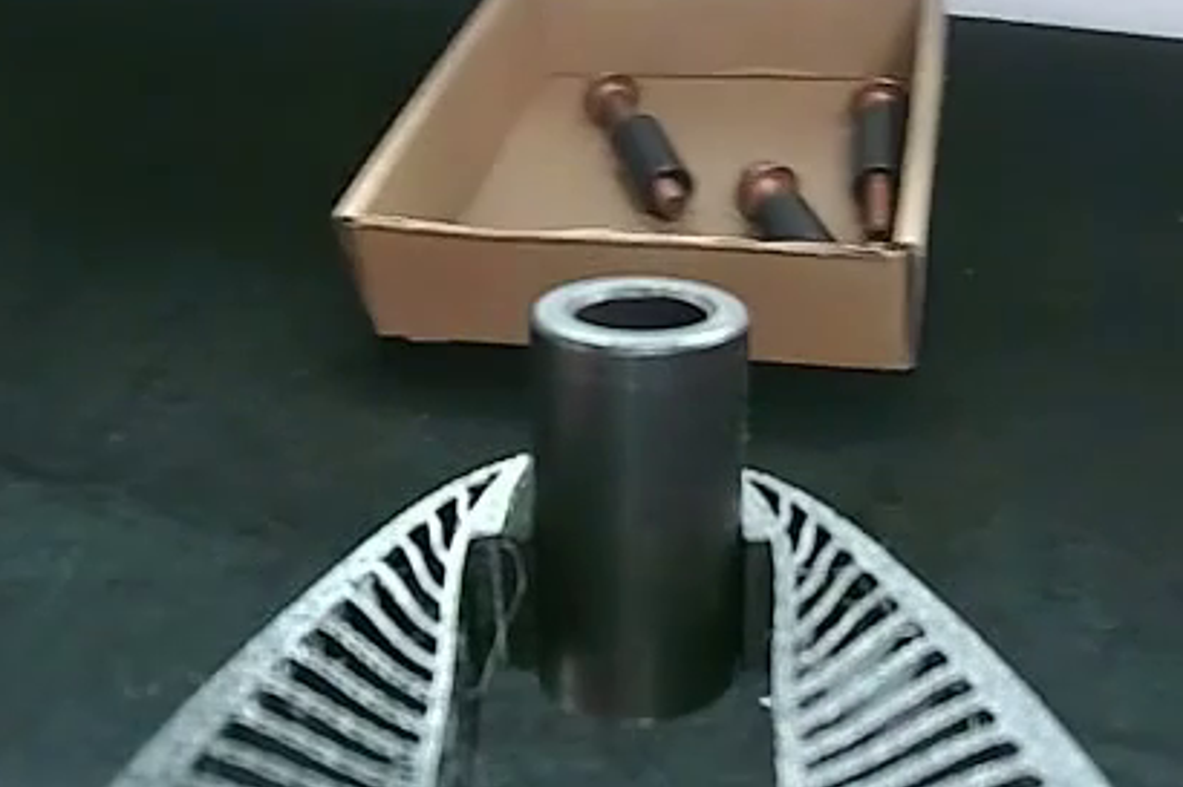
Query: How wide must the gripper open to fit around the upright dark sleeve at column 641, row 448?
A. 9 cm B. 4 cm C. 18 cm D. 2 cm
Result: D
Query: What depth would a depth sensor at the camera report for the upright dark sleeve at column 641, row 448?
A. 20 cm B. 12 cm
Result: B
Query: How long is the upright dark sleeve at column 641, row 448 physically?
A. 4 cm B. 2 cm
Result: A
